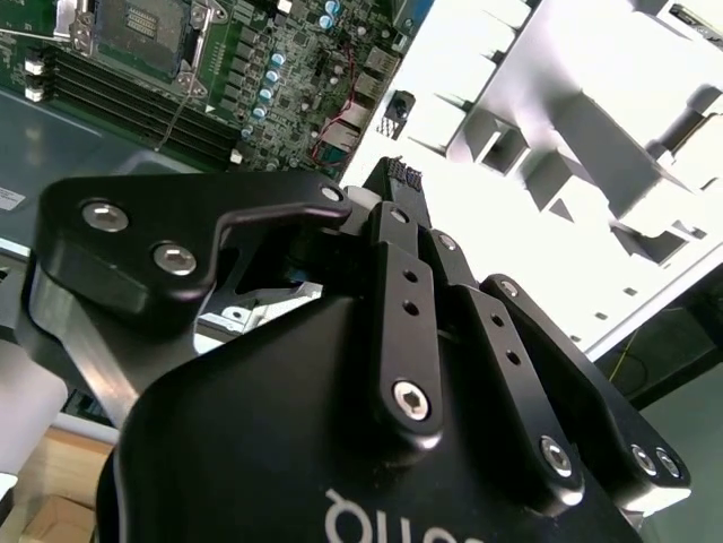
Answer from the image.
From the camera, how far is the surface at (x=417, y=360)? No need to be exact.
Answer: 8 centimeters
Check if the surface at (x=134, y=125) is closer to camera than the surface at (x=377, y=197). True or false?
Answer: false
In three-dimensional space, how far apart are the surface at (x=417, y=360) and the surface at (x=325, y=131)? No need to be exact.
Answer: 26 centimeters
Please give distance of the surface at (x=473, y=338) from the surface at (x=365, y=42). No need to be exact.
Answer: 26 centimeters
distance from camera to the surface at (x=365, y=42)? No need to be exact.
Answer: 30 centimeters
quick q: the surface at (x=571, y=229) under 80 centimeters from the cam? True or false?
Answer: true
Camera distance of the surface at (x=473, y=338)? No need to be exact.
Answer: 10 centimeters
